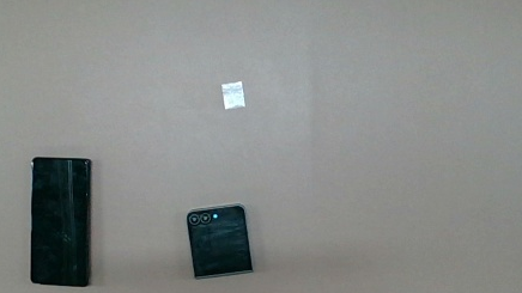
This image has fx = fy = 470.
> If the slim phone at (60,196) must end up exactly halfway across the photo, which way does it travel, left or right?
Right.
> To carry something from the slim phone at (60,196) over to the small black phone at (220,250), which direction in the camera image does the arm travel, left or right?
Right.
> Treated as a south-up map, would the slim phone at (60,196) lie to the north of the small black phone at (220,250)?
No.
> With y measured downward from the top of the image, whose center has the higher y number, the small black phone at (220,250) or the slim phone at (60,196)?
The small black phone.
